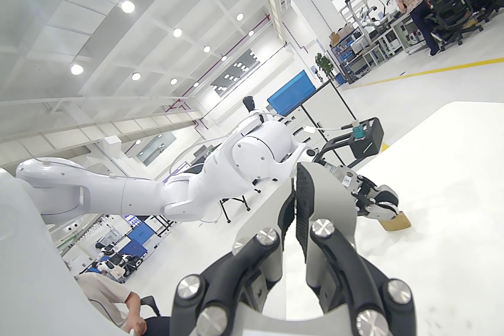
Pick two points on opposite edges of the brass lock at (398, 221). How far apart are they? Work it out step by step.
Physical size: about 4.2 cm
Opposite edges: (384, 229), (407, 218)
Apparent size = sqrt((407 - 384)^2 + (229 - 218)^2) = 25 px
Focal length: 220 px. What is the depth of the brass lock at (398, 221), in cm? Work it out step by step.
Depth = focal length * physical size / apparent size = 220 * 4.2 / 25 = 37.0 cm
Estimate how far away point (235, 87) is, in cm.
510.1
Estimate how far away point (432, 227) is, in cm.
32.2
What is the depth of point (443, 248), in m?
0.284
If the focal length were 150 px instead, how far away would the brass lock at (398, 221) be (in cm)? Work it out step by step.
Depth = focal length * physical size / apparent size = 150 * 4.2 / 25 = 25.2 cm
